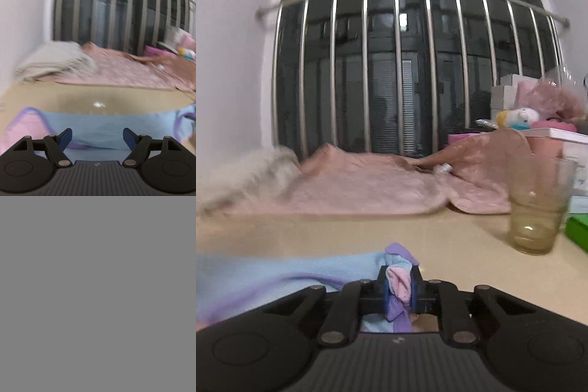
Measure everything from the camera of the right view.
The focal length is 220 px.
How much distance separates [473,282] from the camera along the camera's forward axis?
17.2 cm

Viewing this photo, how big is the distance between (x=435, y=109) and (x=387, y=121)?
19.6cm

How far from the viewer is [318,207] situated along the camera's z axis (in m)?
0.380

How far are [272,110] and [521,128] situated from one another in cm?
99.7

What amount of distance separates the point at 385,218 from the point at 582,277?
27.5 centimetres

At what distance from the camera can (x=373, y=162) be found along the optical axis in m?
0.850

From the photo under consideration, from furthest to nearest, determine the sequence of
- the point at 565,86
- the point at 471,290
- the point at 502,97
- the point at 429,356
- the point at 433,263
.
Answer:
the point at 502,97, the point at 565,86, the point at 433,263, the point at 471,290, the point at 429,356

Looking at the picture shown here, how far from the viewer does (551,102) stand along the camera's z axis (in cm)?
42.8

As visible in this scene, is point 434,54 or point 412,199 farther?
point 434,54

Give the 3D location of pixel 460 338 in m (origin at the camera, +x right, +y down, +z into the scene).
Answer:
(0.019, 0.039, 0.050)

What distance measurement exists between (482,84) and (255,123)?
1.000 metres

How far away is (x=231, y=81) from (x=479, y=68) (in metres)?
0.997

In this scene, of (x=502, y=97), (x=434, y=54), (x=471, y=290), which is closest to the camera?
(x=471, y=290)

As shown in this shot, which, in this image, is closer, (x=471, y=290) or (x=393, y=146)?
(x=471, y=290)

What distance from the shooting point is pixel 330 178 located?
668 mm

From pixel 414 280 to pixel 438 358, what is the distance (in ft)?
0.213

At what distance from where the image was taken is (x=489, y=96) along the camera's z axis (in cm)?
80.5

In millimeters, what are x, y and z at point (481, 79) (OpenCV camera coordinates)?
(362, -492, 790)

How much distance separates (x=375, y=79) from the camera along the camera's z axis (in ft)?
2.712

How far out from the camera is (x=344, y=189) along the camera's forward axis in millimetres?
496

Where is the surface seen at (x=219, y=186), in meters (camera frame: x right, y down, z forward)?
(-0.434, -0.038, 0.443)

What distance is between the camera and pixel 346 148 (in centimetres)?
89.6

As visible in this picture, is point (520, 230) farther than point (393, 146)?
No
